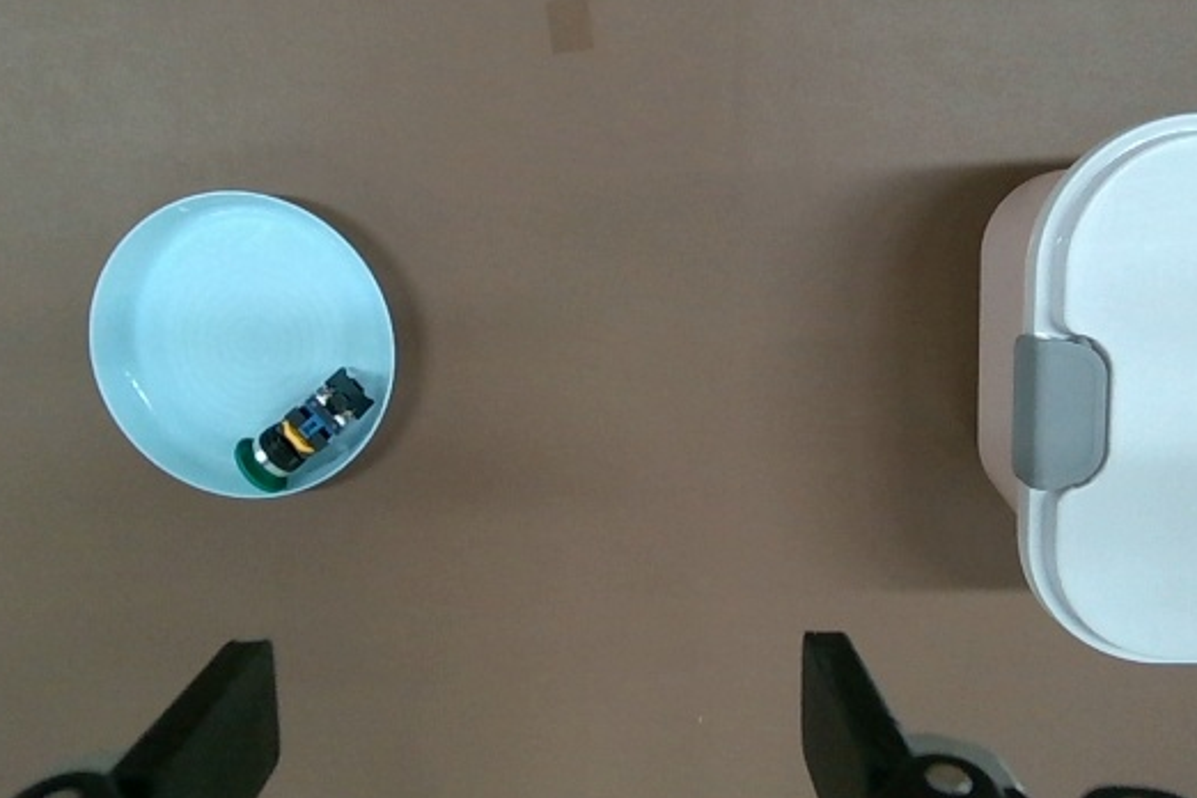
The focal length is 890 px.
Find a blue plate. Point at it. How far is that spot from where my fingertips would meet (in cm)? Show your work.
Where the fingertips would meet: pixel (545, 650), depth ~ 16.4 cm
Blue plate: pixel (235, 299), depth ~ 53.7 cm
Forward = object depth - fingertip depth = 53.7 - 16.4 = 37.3 cm
Right of the fingertips ~ -21.2 cm
Down from the fingertips ~ -7.2 cm
Total distance = sqrt(forward**2 + right**2 + down**2) = sqrt(37.3**2 + (-21.2)**2 + (-7.2)**2) = 43.5 cm
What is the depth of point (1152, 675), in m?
0.539
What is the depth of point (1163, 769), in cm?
54.8
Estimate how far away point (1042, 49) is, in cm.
48.2
